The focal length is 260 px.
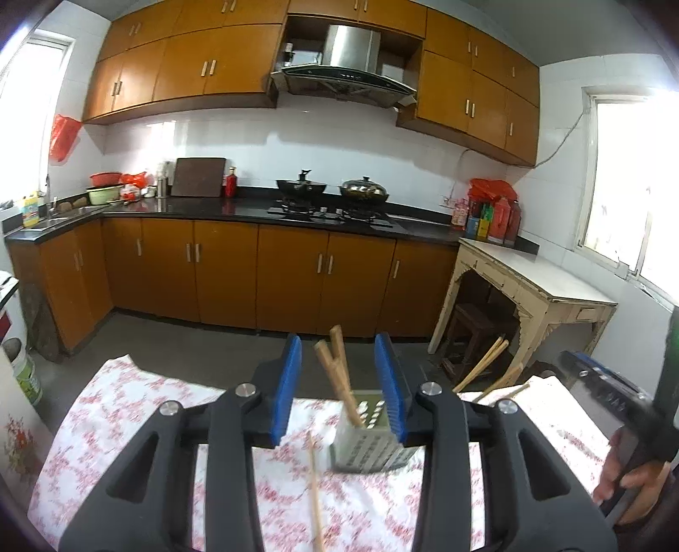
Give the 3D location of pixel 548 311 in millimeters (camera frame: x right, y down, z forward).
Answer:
(773, 125, 729)

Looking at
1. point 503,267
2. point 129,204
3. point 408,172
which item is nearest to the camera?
point 503,267

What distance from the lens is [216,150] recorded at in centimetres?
159.5

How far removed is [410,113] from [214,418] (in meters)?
1.810

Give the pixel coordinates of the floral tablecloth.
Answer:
(127, 408)

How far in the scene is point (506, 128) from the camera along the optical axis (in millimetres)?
1368

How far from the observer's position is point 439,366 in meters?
1.512

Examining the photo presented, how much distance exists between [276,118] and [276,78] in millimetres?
387

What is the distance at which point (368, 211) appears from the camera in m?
1.614

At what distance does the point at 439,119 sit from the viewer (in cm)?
133.3

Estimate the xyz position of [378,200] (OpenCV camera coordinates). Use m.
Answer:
(0.240, -0.468, 1.530)

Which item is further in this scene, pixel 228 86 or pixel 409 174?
pixel 409 174

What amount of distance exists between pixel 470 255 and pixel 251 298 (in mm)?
1266

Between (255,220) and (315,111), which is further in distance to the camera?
(315,111)

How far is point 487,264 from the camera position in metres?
1.138

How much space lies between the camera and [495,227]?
5.496 feet

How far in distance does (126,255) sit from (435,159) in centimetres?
230.0

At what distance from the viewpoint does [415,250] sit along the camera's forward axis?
145.1cm

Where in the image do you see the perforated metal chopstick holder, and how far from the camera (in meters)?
(370,437), 0.274 meters
